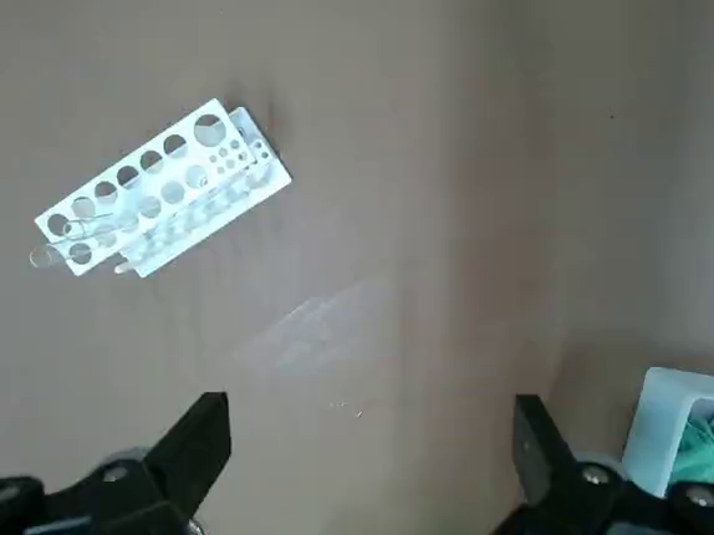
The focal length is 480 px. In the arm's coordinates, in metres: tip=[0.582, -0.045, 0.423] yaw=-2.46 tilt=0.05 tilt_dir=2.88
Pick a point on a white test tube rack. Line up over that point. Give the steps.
White test tube rack: pixel (156, 207)
Spot straight below the gripper: (389, 227)
Gap right in the image ≈ -0.227 m
Gap up in the image ≈ 0.035 m
Image right, in the arm's axes = (cos(yaw), sin(yaw)) = (cos(-2.46), sin(-2.46)) = (-0.777, -0.630)
Image up, in the arm's axes = (-sin(yaw), cos(yaw)) = (0.630, -0.777)
Move = gap right * image right + gap up * image up = -0.227 * (-0.777, -0.630) + 0.035 * (0.630, -0.777) = (0.198, 0.116) m
Target = tip + move = (0.582, -0.045) + (0.198, 0.116) = (0.780, 0.071) m
Length of the move = sqrt(0.198^2 + 0.116^2) = 0.229 m
Lined up to begin with (within 0.02 m)? 0.229 >= 0.02, so no
